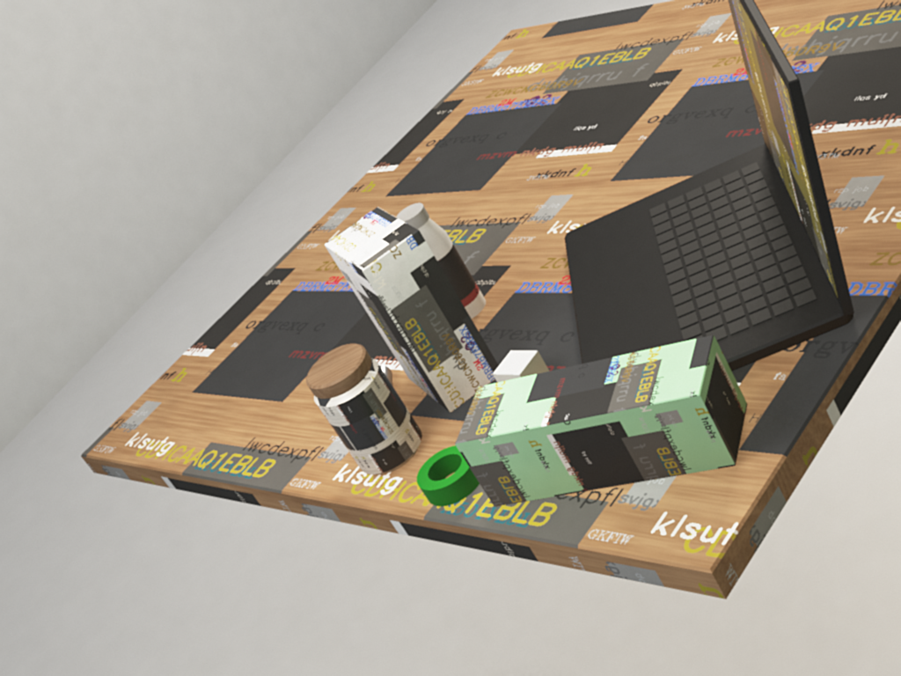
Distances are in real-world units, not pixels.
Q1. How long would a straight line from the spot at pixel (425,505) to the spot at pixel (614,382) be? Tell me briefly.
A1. Around 22 cm, point to point.

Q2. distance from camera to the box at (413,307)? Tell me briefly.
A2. Somewhere near 122 cm.

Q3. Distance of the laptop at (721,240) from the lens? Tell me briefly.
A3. Estimated at 125 cm.

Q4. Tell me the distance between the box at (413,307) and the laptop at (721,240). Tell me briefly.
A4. 28 cm or so.

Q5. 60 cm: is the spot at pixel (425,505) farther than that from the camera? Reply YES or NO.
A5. YES.

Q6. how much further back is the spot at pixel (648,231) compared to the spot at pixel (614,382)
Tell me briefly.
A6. 28 cm more distance.

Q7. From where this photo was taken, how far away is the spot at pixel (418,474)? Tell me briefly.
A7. Depth: 117 cm.

